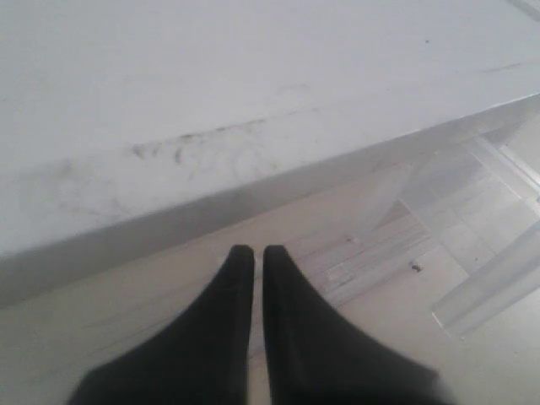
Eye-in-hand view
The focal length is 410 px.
What's the depth of the spot at column 197, row 319 in this frame, in inches?
roughly 3.0 in

Tell me the distance from the viewpoint to the spot at column 328, row 348. Give it in inches.
roughly 2.6 in

Please determine whether the spot at column 43, row 63 is closer to the camera than the spot at column 375, row 44.
yes

Tell me the distance from the viewpoint to the spot at column 398, row 22. Give it in inches.
roughly 8.2 in

depth from camera for the spot at column 233, row 209
Give it in inches.
roughly 4.2 in

How far away does the spot at column 378, row 35 sit from the point where this was shot, in inches?
roughly 7.6 in

